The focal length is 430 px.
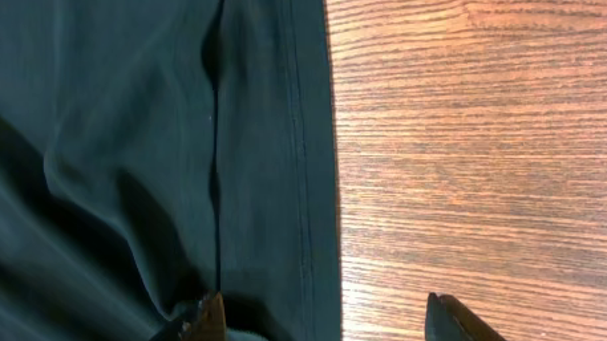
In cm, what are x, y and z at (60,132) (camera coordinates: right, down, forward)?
(-13.6, -2.2, 25.1)

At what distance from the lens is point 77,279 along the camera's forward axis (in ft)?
0.89

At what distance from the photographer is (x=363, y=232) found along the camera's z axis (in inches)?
7.30

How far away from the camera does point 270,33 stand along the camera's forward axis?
183mm

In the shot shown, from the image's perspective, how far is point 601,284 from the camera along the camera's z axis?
0.15 meters

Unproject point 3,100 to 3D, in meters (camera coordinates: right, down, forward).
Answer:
(-0.177, -0.042, 0.265)

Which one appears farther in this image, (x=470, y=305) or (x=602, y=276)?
(x=470, y=305)

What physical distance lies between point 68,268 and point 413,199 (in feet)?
0.71

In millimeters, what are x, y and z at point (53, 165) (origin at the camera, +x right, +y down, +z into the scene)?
(-142, -3, 256)

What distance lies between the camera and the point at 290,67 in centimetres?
18.3

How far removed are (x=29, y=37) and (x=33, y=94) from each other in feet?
0.10

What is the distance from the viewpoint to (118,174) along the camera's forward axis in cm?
23.8

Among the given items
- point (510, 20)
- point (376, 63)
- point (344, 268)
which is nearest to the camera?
point (510, 20)

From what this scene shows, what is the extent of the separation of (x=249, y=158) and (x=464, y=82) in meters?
0.10

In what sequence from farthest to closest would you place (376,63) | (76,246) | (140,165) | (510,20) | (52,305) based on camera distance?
1. (52,305)
2. (76,246)
3. (140,165)
4. (376,63)
5. (510,20)

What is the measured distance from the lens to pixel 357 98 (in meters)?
0.17

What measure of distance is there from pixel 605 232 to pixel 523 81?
61 millimetres

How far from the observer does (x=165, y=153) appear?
0.22 meters

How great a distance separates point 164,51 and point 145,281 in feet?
0.40

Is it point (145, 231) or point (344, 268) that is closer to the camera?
point (344, 268)

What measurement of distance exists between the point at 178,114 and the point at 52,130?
0.298ft

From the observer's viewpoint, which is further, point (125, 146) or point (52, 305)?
point (52, 305)

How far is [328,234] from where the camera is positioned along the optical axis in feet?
0.63
